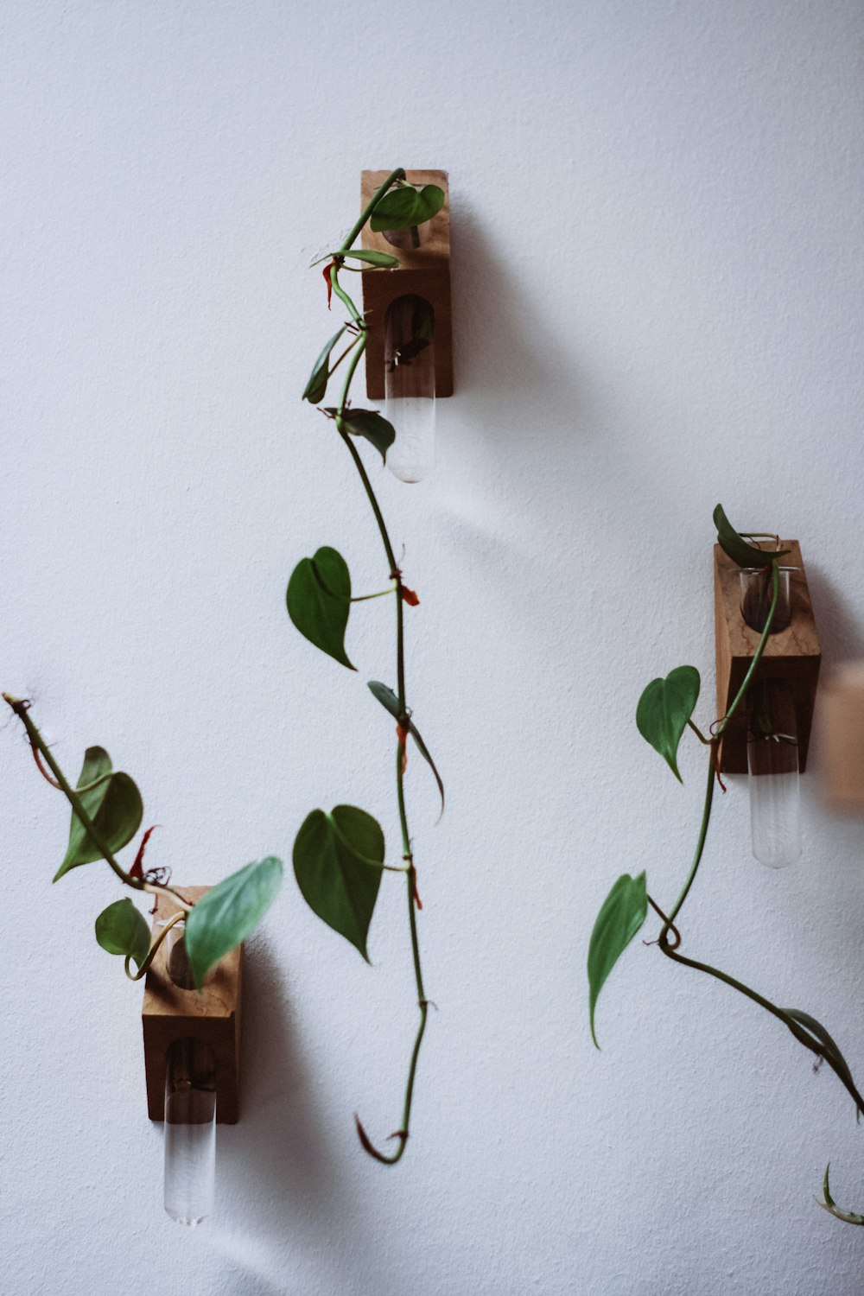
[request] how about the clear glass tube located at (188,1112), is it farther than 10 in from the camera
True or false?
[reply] true
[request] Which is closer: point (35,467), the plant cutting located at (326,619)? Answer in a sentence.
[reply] Of point (35,467) and the plant cutting located at (326,619), nearest the camera position is the plant cutting located at (326,619).
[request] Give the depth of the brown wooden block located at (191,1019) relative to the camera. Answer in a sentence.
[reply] The camera sees the brown wooden block located at (191,1019) at a depth of 72.5 cm.
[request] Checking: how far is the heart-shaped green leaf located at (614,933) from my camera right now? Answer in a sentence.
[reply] From the viewpoint of this photo, the heart-shaped green leaf located at (614,933) is 66.8 cm away.
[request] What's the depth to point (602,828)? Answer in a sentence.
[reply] The distance from the camera to point (602,828) is 76.5 cm.
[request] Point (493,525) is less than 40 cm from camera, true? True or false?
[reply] false
